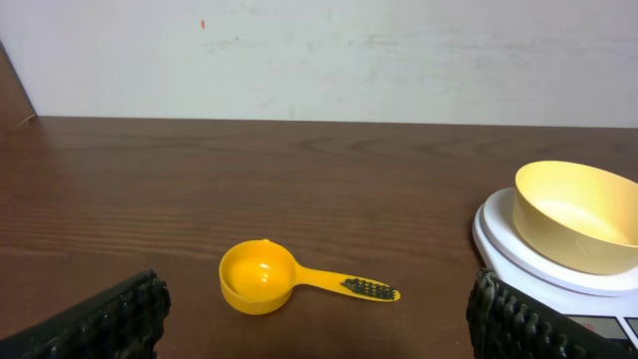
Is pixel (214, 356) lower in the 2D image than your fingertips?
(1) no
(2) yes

(2) yes

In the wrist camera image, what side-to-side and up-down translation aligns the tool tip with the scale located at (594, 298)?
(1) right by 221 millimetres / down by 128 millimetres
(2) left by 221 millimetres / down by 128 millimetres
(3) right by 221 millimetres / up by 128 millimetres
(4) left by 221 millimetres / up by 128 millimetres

(1) right by 221 millimetres / down by 128 millimetres

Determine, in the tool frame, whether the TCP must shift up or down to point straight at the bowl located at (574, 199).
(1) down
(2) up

(1) down

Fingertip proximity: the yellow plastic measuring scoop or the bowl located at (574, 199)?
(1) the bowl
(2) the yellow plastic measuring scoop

(2) the yellow plastic measuring scoop

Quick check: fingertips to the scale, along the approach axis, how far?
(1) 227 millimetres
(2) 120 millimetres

(2) 120 millimetres

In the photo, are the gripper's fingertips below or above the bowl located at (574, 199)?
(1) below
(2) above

(1) below

